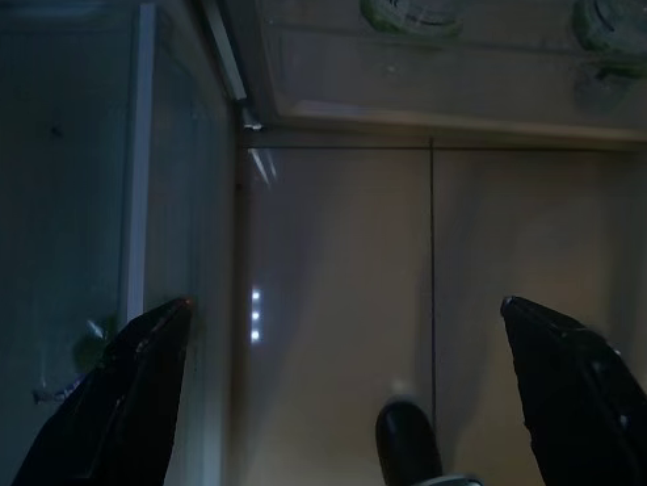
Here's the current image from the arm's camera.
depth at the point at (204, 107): 0.530 m.
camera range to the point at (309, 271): 0.667 m.
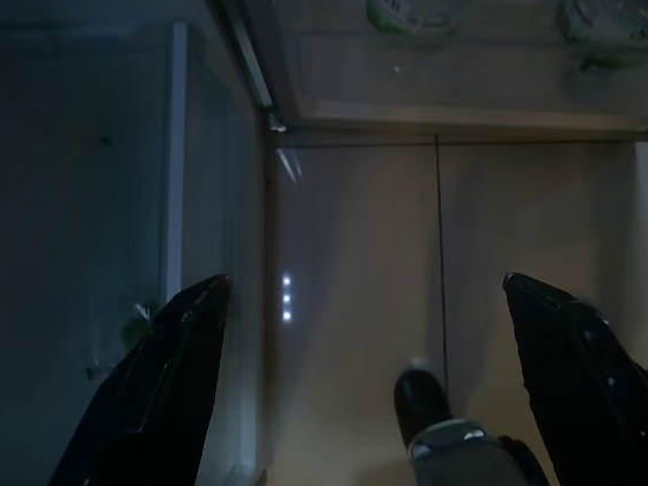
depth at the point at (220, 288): 0.103 m.
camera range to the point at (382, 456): 0.627 m.
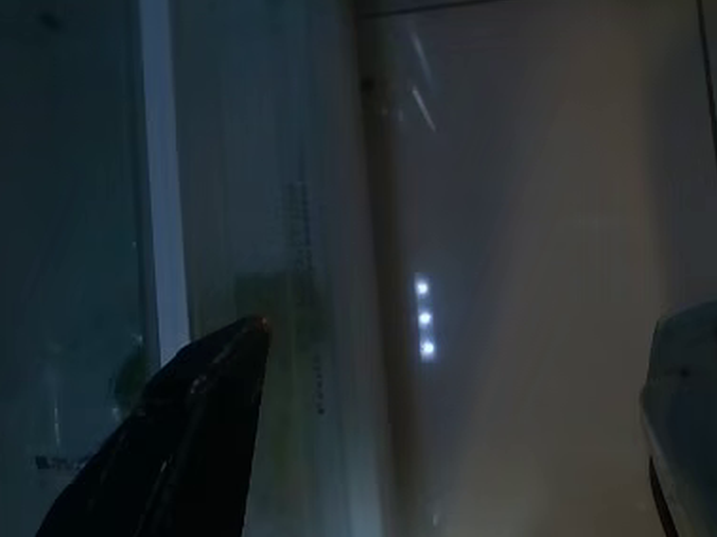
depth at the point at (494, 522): 0.521 m.
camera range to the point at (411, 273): 0.550 m.
